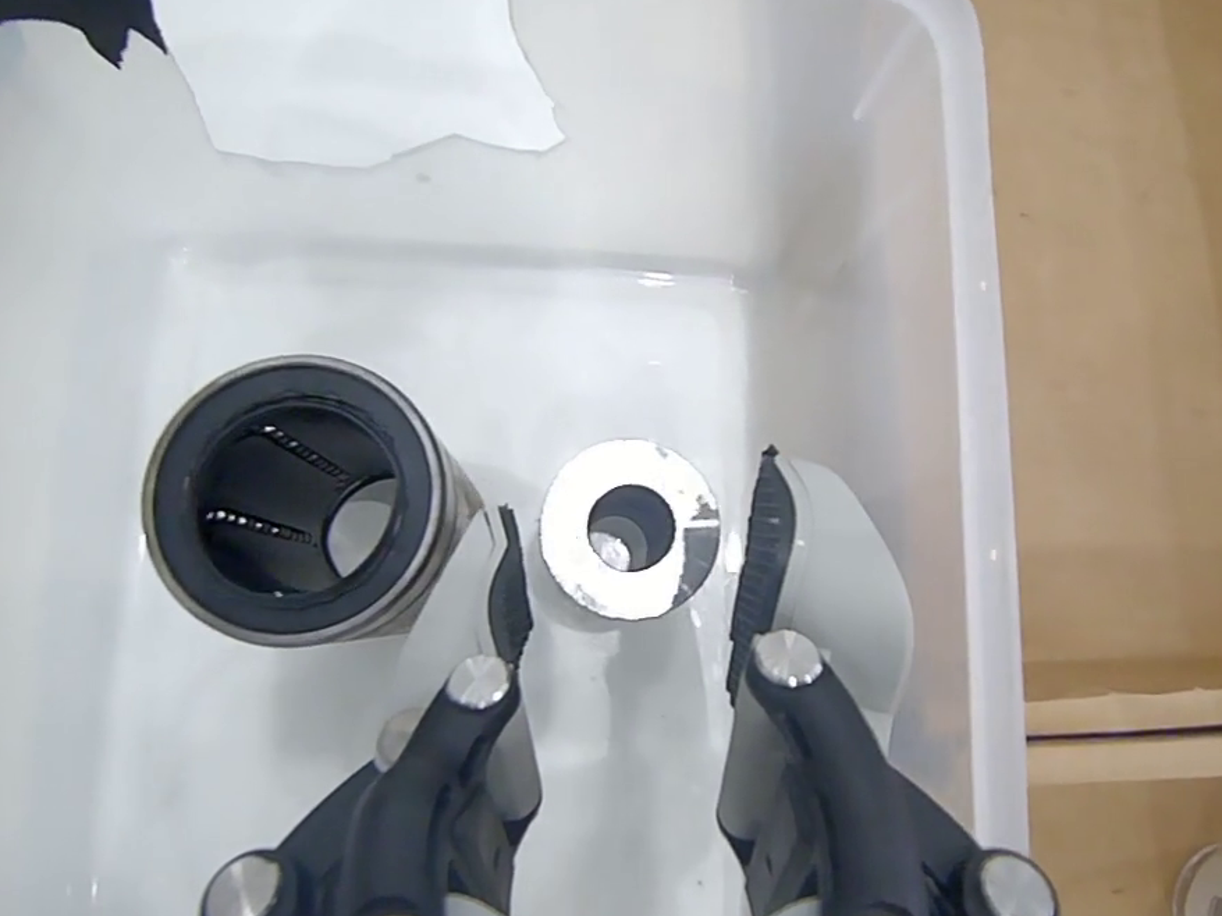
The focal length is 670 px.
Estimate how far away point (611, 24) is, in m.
0.122
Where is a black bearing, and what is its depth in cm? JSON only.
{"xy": [276, 460], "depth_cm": 13.5}
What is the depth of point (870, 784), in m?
0.075
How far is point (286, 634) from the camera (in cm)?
11.0
